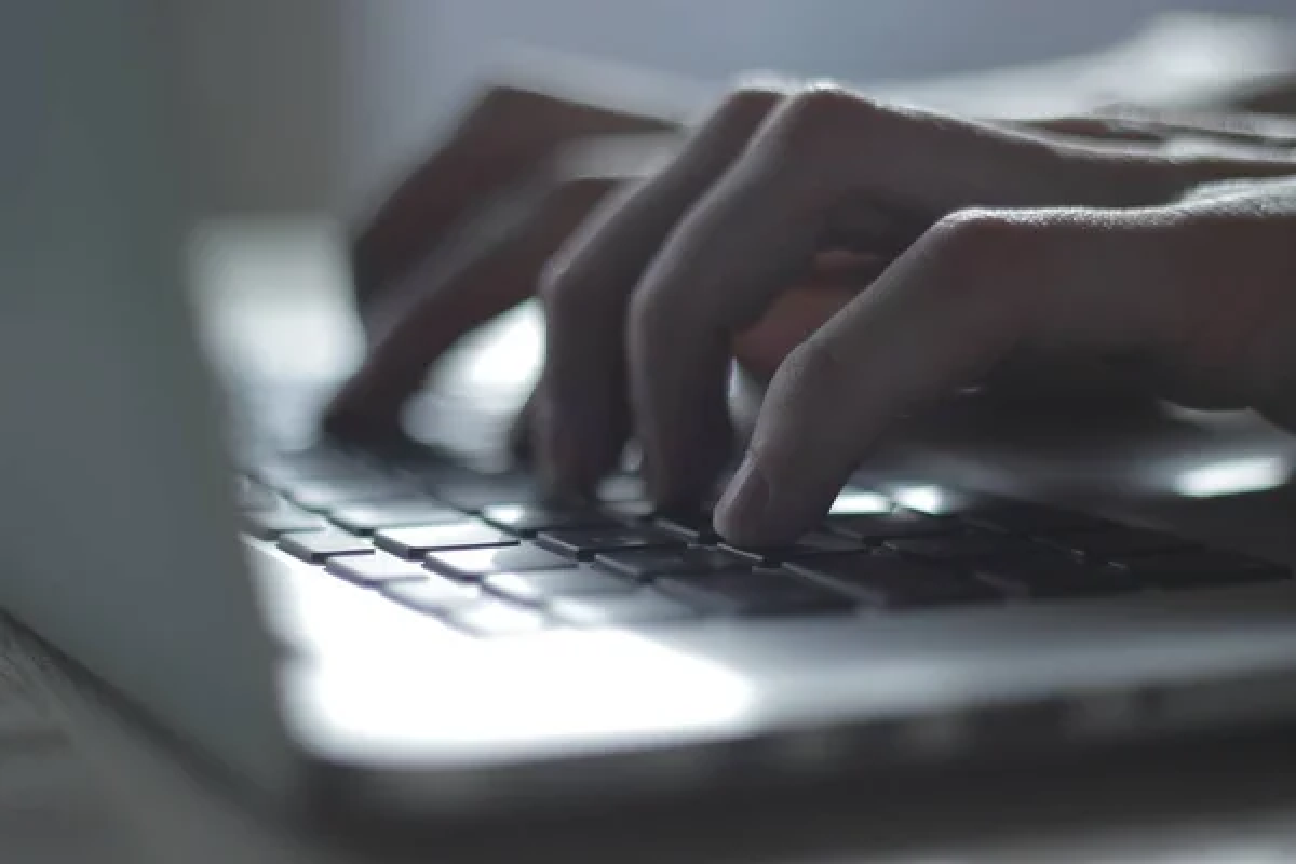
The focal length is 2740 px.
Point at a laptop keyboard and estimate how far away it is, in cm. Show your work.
Pixel: (679, 556)
Edges: (247, 530), (1284, 573)
Apparent size = √((1284 − 247)² + (573 − 530)²) = 1038 px
Physical size ≈ 16.1 cm
Distance from the camera = focal length × physical size / apparent size = 2740 × 16.1 / 1038 = 42.5 cm
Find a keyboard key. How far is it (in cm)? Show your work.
Pixel: (895, 582)
Edges: (789, 564), (1001, 597)
Apparent size = √((1001 − 789)² + (597 − 564)²) = 215 px
Physical size ≈ 3.1 cm
Distance from the camera = focal length × physical size / apparent size = 2740 × 3.1 / 215 = 39.5 cm
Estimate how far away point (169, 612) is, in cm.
33.2
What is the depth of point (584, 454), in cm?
51.1
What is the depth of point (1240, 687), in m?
0.351
